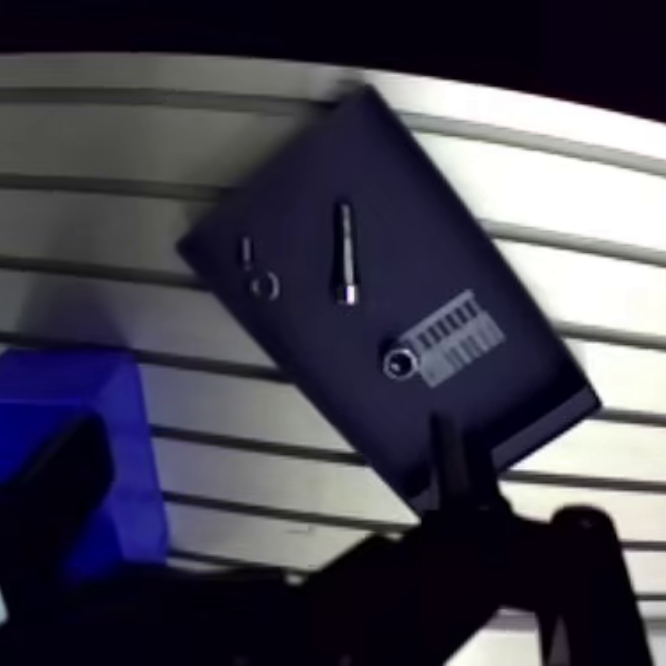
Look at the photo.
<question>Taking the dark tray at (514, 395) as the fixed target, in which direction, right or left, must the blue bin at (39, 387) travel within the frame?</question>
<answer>Right.</answer>
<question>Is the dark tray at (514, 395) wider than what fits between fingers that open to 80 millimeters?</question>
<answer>Yes.</answer>
